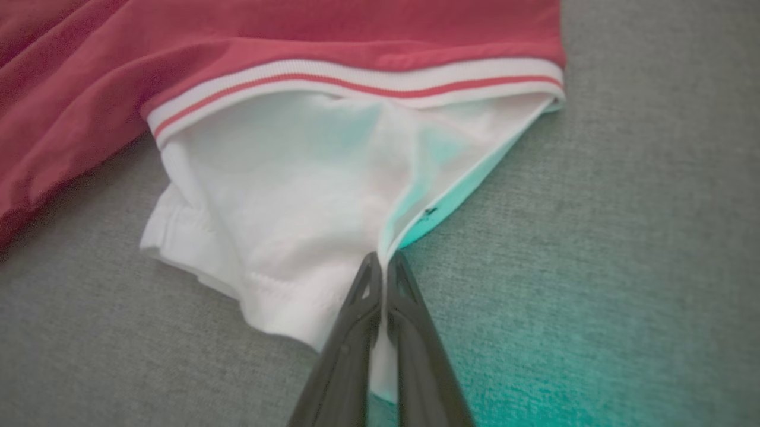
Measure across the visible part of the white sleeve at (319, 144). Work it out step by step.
Physical size ~ 7.1 cm
Opposite edges: (267, 94), (416, 238)
Size in pixels = sqrt((416 - 267)**2 + (238 - 94)**2) = 207 px
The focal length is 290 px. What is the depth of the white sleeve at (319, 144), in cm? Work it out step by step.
Depth = focal length * physical size / size in pixels = 290 * 7.1 / 207 = 9.9 cm
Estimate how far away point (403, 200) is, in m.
0.095
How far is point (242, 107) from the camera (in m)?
0.102
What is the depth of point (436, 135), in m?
0.097
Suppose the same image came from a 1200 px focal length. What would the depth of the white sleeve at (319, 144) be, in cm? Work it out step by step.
Depth = focal length * physical size / size in pixels = 1200 * 7.1 / 207 = 41.2 cm
